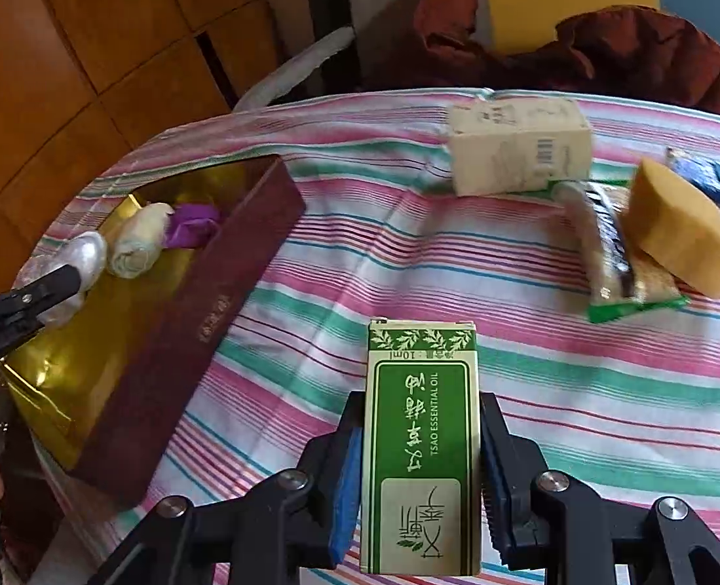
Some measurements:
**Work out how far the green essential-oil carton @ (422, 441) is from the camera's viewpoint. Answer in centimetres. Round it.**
~10 centimetres

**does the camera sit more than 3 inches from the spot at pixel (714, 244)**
Yes

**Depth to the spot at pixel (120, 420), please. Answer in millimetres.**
~190 millimetres

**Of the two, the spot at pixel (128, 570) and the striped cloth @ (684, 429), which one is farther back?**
The striped cloth @ (684, 429)

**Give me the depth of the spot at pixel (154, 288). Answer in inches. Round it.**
~14 inches

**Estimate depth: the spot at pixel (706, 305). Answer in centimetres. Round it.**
~16 centimetres

